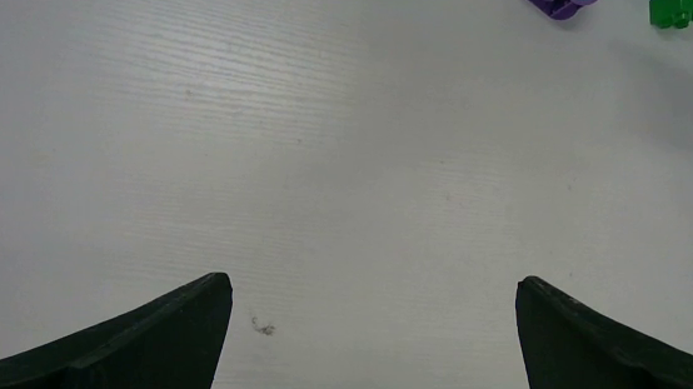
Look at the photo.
Input: Sideways distance, fingertips to the green brick at pixel (686, 3), in inches? Number only. Use signs: + is right.
Output: 8.9
Input: Determine the axial distance between the fingertips and the green brick at pixel (686, 3). Use inches. Number only.
Output: 10.9
